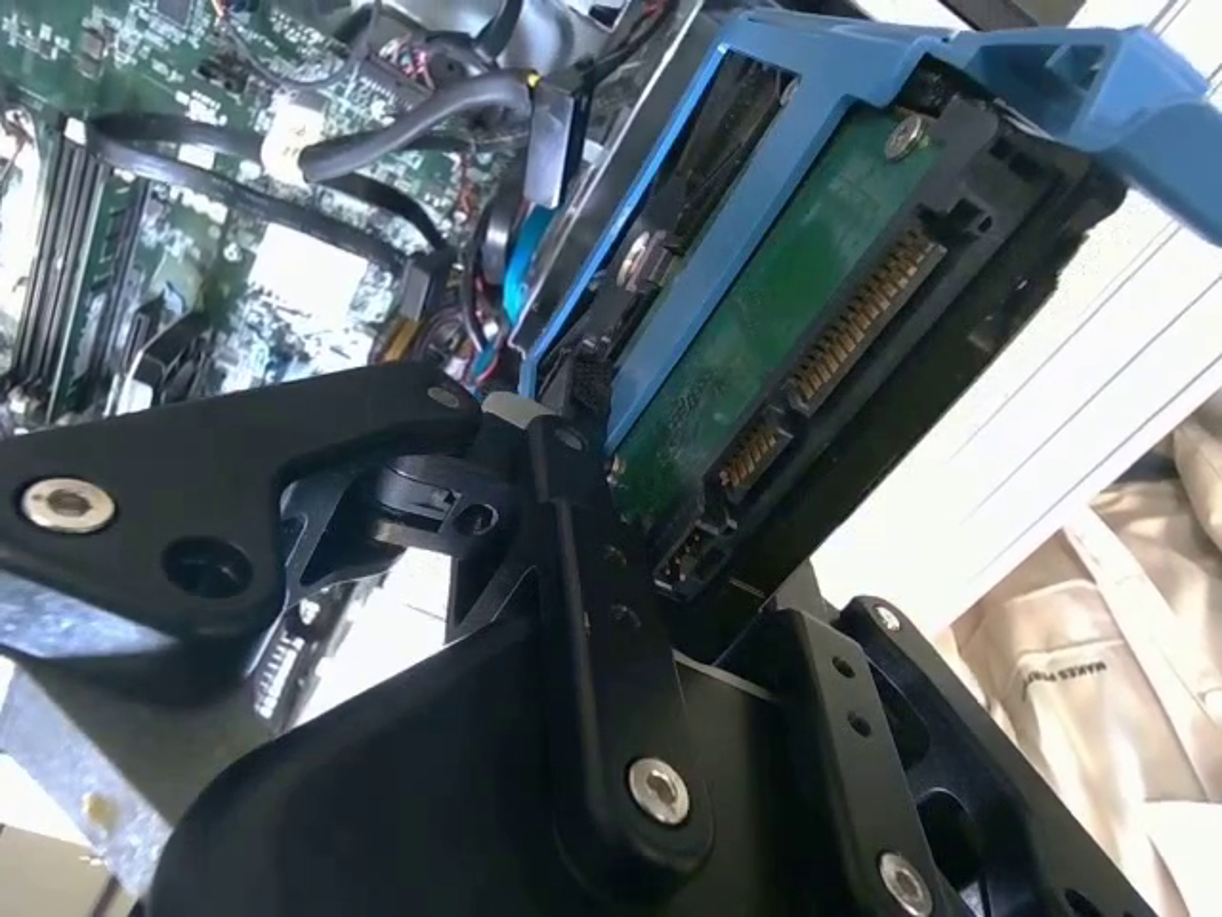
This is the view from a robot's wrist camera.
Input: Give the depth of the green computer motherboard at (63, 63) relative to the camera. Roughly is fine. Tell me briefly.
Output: Maybe 31 cm.
